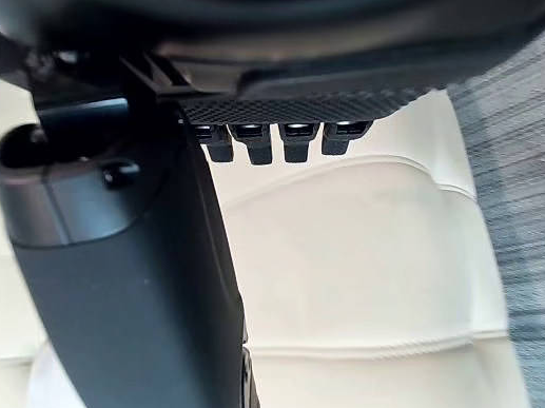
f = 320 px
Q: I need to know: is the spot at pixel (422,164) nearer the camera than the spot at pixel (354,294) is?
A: No.
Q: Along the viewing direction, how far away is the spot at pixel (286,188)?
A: 0.375 metres.
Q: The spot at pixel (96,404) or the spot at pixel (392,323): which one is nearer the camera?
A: The spot at pixel (96,404).
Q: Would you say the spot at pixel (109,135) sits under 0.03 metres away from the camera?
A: No.
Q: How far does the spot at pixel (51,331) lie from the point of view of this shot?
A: 0.055 metres.
